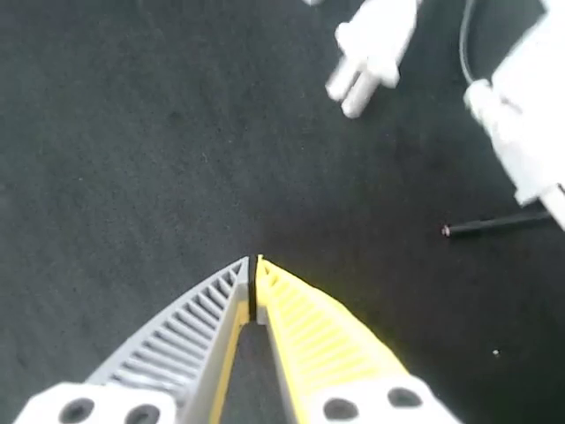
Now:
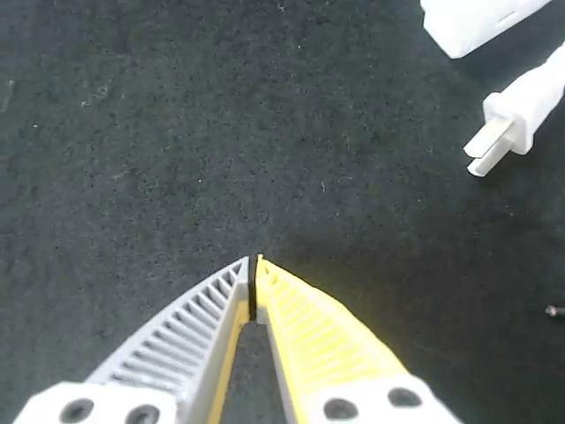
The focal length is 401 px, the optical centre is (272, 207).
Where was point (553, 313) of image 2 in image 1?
[447, 232]
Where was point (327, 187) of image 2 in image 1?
[209, 155]
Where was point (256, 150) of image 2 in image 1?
[131, 131]
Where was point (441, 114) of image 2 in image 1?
[308, 55]
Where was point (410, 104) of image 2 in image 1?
[276, 51]
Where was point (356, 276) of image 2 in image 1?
[254, 237]
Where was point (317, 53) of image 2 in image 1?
[173, 16]
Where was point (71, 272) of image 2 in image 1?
out of view
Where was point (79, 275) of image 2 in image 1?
out of view
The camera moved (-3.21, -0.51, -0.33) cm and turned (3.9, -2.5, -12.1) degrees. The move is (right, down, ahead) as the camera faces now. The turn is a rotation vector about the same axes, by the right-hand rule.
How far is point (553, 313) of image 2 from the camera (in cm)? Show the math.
Match in image 1: (447, 232)
Lens distortion: small
Without the rotation = (447, 232) rotated by (-3.9, 2.5, 12.1) degrees = (458, 299)
Disparity in x = 458 - 553 = -95 px
Pixels from centre = 458 - 272 = 186 px
Depth = (focal length * move right - pixels from centre * move ahead) / disparity = (401 * (-3.21) - 186 * (-0.33)) / (-95) = (-1287.21 - (-61.38)) / (-95) = -1225.83 / (-95) = 12.9 cm
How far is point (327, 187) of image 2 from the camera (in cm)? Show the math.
Match in image 1: (209, 155)
Lens distortion: small
Without the rotation = (209, 155) rotated by (-3.9, 2.5, 12.1) degrees = (236, 173)
Disparity in x = 236 - 327 = -91 px
Pixels from centre = 236 - 272 = -36 px
Depth = (focal length * move right - pixels from centre * move ahead) / disparity = (401 * (-3.21) - (-36) * (-0.33)) / (-91) = (-1287.21 - 11.88) / (-91) = -1299.09 / (-91) = 14.3 cm
